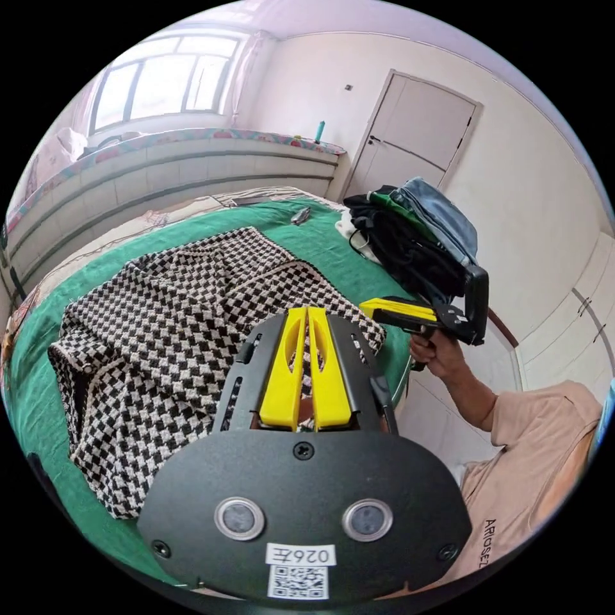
[request] Depth estimate for the surface at (x=397, y=387), please. I need it in cm. Return JSON.
[reply] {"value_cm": 26.9}
[request] The surface at (x=262, y=183) is further than the surface at (x=358, y=205) by how much? I need it in cm. Return JSON.
[reply] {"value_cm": 86.7}
[request] Quick one: depth of the surface at (x=391, y=215)? I need it in cm. Return JSON.
[reply] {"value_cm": 41.0}
[request] What is the depth value of the surface at (x=226, y=332)? I need it in cm. Return JSON.
[reply] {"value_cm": 24.3}
[request] What distance separates the surface at (x=226, y=332) from the surface at (x=358, y=205)? I need it in cm. Return JSON.
[reply] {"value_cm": 51.8}
[request] Work out how far the surface at (x=303, y=171) is from the camera's viewpoint. I need it in cm. Return JSON.
[reply] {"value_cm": 159.8}
[request] Say how far the surface at (x=397, y=387) is from the surface at (x=262, y=183). I need it in cm. Return JSON.
[reply] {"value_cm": 179.7}
